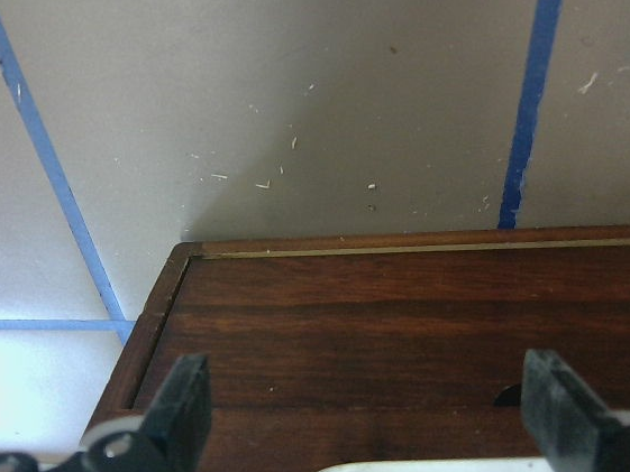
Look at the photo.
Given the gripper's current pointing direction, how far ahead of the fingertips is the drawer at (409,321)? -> ~7.6 cm.
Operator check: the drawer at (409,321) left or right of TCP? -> Right.
